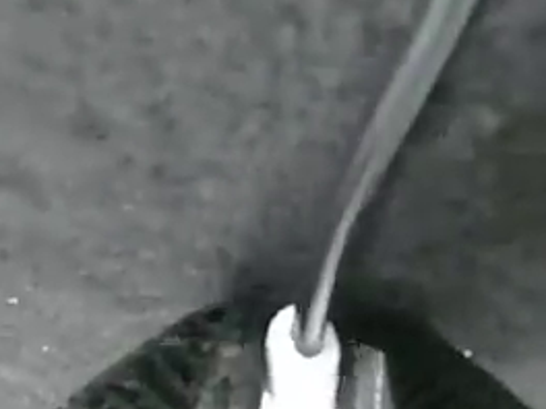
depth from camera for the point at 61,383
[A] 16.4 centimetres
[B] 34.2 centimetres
A
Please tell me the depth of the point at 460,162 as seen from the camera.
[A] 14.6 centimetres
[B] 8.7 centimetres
B
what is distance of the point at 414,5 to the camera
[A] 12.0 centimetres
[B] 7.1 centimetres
B
